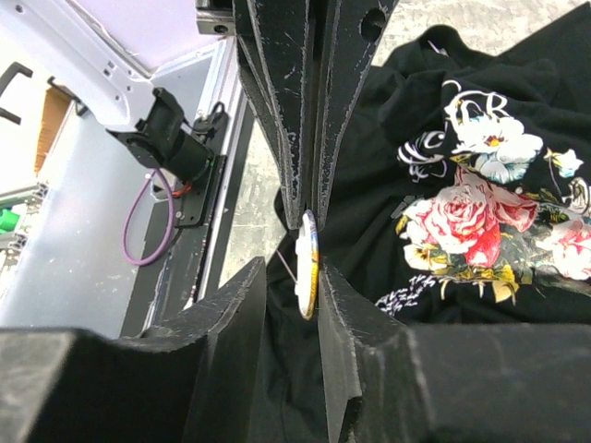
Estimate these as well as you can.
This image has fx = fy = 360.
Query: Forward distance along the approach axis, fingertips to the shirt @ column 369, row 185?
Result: around 19.6 centimeters
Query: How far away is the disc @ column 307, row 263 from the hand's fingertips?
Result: around 1.7 centimeters
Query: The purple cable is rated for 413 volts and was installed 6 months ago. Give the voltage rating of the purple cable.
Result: The purple cable is rated for 413 volts.
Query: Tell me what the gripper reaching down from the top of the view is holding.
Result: It is holding a thin, white and yellow object that looks like a disc seen edge-on.
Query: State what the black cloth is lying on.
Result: The black cloth is lying on a pale, speckled surface.
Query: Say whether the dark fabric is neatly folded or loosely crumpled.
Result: It is loosely crumpled.
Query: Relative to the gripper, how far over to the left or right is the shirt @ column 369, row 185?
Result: 7.5 centimeters to the right
